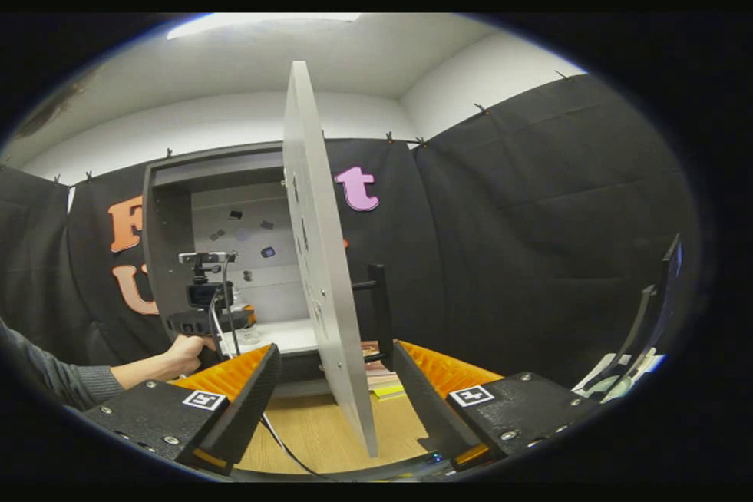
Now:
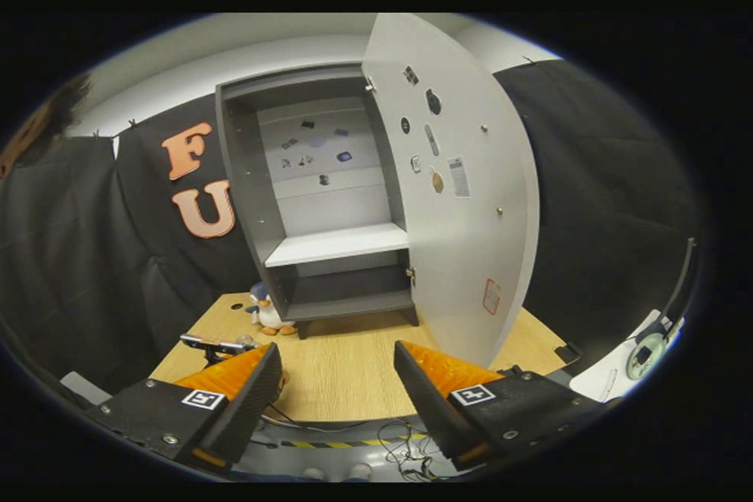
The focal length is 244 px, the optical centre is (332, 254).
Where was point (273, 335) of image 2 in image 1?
hidden
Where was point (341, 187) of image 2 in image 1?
[263, 284]
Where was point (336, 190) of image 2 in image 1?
[259, 287]
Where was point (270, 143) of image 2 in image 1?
[199, 232]
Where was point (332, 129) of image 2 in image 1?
[259, 220]
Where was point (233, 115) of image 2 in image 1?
[160, 205]
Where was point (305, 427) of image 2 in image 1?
hidden
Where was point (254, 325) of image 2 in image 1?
hidden
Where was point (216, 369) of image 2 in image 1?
on the gripper
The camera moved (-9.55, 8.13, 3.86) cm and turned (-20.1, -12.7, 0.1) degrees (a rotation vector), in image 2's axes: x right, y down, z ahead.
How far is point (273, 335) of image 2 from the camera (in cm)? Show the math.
In image 1: hidden, so can't triangulate
Estimated depth ≈ 85.8 cm
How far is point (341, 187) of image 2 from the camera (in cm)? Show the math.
In image 1: (263, 284)
Lens distortion: too large to triangulate
Estimated depth ≈ 91.3 cm
